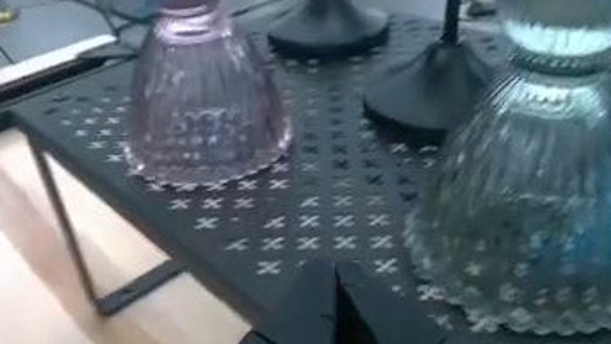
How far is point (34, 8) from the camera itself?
12.834 ft

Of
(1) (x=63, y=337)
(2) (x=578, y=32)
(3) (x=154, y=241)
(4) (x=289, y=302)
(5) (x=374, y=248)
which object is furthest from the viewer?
(1) (x=63, y=337)

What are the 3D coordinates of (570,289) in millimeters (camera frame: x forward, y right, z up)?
(145, 65, -29)

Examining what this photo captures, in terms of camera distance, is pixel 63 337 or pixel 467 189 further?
pixel 63 337

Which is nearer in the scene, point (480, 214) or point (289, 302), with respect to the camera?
point (289, 302)

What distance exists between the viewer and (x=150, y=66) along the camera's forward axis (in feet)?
0.678

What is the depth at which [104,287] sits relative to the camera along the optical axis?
0.361 meters

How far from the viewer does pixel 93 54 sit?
0.659 metres

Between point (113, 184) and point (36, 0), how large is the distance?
4388mm

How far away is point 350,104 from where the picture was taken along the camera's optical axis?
0.258m

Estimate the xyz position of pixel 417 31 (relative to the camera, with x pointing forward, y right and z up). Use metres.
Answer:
(0.323, 0.061, 0.077)

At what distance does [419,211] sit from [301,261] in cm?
3.8

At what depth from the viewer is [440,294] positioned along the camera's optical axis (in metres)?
0.155

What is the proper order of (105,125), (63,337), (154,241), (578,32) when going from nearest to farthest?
1. (578,32)
2. (154,241)
3. (105,125)
4. (63,337)

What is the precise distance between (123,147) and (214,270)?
0.091 metres

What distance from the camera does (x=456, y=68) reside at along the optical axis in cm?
22.8

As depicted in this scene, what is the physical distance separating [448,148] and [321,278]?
76 millimetres

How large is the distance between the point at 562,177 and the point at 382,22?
0.199 meters

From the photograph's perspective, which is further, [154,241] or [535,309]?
[154,241]

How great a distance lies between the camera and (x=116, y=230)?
1.352 feet

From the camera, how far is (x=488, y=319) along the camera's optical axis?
0.145 m

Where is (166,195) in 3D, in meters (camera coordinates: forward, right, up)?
(0.207, -0.050, -0.008)

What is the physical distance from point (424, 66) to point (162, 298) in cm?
21.5
